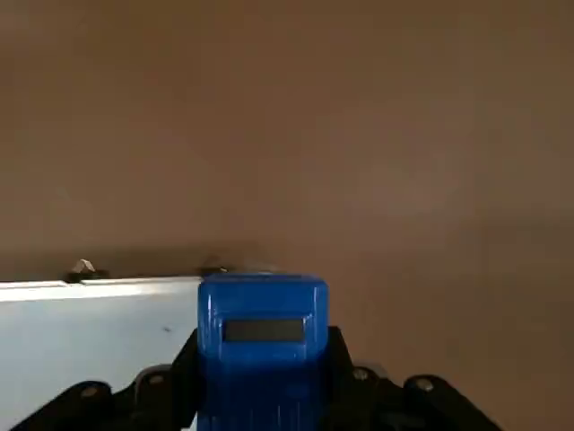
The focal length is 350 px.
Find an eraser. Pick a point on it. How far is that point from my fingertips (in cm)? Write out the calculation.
Where the fingertips would meet: pixel (269, 338), depth ≈ 15.6 cm
Eraser: pixel (261, 337), depth ≈ 13.0 cm
Ahead = object depth − fingertip depth = 13.0 − 15.6 = -2.6 cm
Right of the fingertips ≈ -0.2 cm
Down from the fingertips ≈ -1.0 cm
Total distance = √(ahead² + right² + down²) = √((-2.6)² + (-0.2)² + (-1.0)²) = 2.8 cm
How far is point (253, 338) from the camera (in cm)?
13.0
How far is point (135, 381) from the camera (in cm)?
10.6
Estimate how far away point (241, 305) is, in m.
0.132
